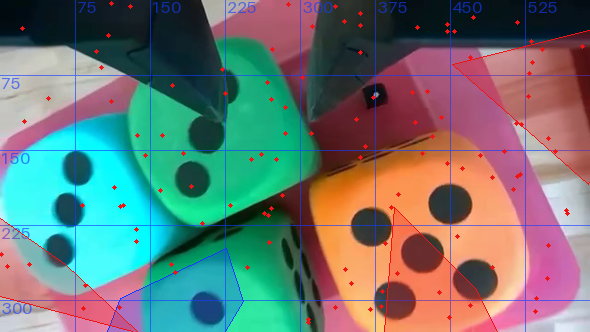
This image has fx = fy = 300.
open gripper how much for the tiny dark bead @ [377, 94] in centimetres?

roughly 1.5 centimetres

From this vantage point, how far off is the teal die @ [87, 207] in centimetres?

roughly 14.5 centimetres

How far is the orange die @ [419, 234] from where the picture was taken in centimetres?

roughly 12.1 centimetres

